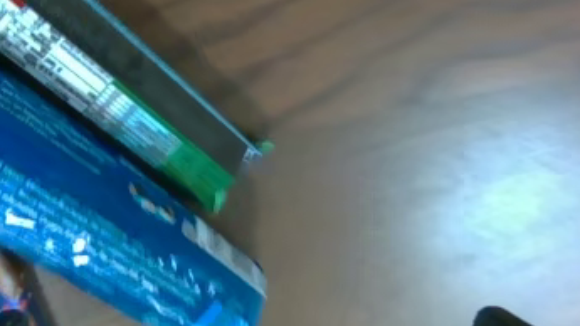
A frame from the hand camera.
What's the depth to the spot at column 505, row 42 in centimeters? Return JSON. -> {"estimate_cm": 26.6}
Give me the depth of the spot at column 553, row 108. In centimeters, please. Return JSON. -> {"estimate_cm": 29.8}
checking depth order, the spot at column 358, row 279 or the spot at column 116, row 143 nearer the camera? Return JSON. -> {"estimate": "spot at column 116, row 143"}
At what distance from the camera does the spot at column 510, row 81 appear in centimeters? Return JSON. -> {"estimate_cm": 27.7}
